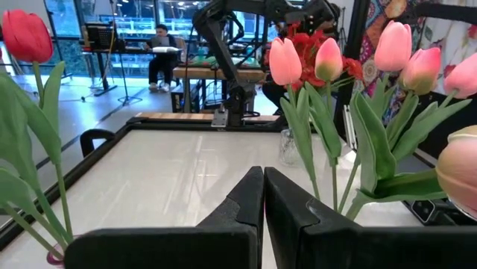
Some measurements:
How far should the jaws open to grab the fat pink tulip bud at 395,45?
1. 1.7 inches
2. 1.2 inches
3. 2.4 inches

2

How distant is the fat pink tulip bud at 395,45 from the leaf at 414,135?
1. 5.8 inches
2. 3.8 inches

2

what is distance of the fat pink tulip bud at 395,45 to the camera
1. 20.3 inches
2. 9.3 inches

2

